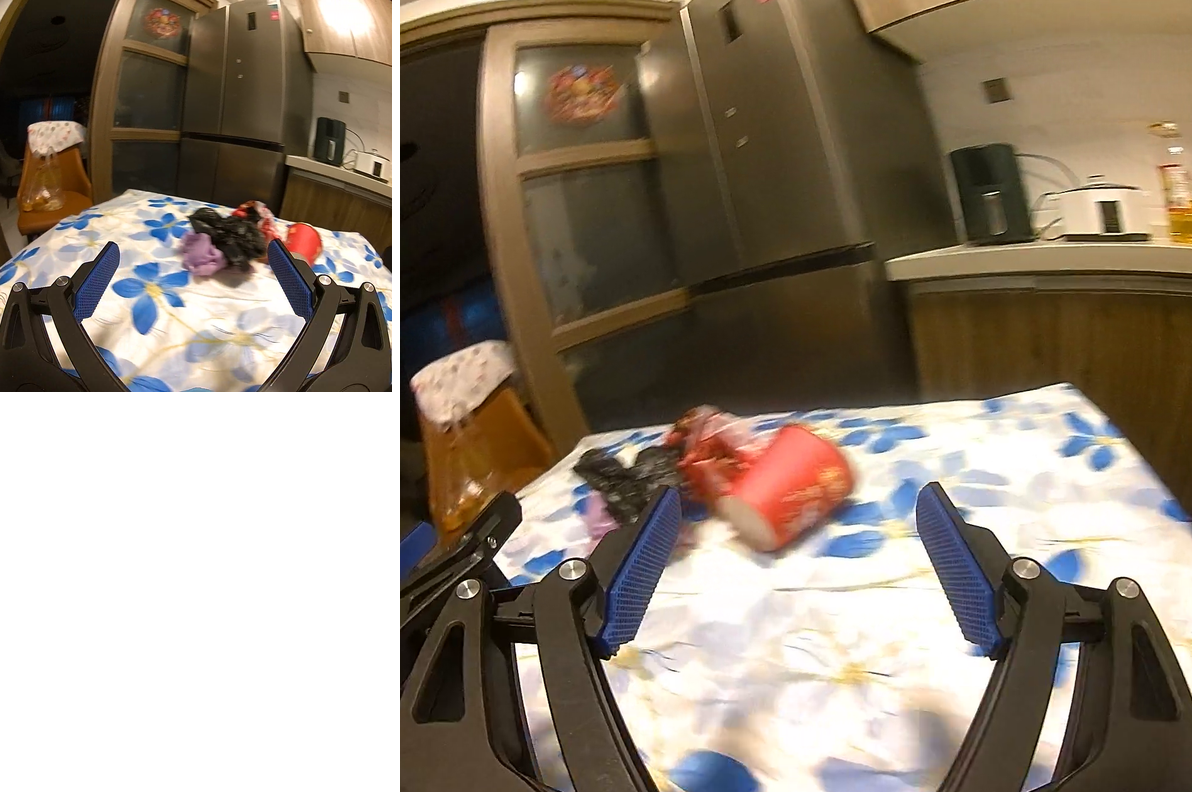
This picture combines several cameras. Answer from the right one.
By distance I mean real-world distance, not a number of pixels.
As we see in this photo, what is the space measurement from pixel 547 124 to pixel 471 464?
1107mm

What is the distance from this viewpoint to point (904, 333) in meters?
0.927

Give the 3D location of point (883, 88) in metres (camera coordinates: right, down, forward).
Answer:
(0.255, -0.885, 0.842)

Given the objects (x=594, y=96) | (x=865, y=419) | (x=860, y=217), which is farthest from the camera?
(x=594, y=96)

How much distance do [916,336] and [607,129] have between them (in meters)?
1.272

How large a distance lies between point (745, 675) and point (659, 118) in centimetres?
145.7

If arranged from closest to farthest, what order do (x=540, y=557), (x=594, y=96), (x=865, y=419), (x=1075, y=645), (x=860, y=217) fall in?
1. (x=1075, y=645)
2. (x=540, y=557)
3. (x=865, y=419)
4. (x=860, y=217)
5. (x=594, y=96)

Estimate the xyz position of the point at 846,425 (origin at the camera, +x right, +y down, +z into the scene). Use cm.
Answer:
(5.7, 3.4, 43.8)

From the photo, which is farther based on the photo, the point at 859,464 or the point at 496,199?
the point at 496,199

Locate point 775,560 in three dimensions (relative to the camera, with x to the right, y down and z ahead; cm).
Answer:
(-1.4, 11.4, 25.4)

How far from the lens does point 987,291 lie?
743 millimetres

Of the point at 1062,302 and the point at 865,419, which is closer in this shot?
the point at 865,419

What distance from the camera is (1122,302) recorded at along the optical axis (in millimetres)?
539

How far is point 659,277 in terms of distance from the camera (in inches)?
51.43

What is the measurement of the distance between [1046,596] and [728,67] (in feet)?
3.825

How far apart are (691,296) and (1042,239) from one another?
3.856 feet

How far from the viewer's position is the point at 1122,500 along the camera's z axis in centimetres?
21.3

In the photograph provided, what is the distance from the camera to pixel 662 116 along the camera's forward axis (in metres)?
1.001

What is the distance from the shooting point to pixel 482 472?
0.773m

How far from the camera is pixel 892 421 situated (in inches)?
17.09

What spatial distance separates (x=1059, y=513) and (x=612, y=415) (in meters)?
1.261

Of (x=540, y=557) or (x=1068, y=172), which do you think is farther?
(x=1068, y=172)

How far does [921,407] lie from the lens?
1.522 ft
